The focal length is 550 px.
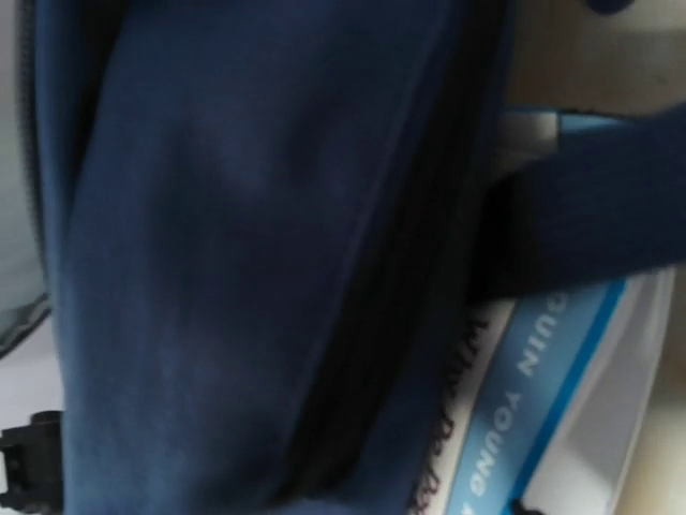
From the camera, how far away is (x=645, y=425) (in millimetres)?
115

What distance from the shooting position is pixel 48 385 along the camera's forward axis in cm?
64.9

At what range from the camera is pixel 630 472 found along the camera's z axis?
0.12 metres

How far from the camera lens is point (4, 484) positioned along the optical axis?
1.284ft

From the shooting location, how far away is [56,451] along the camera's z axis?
410mm

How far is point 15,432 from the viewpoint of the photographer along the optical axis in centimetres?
40.8

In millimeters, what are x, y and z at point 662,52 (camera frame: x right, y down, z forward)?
(72, -45, 106)

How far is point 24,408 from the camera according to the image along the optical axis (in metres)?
0.65

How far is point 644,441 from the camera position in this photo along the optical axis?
0.12 meters

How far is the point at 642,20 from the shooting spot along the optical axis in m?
0.11
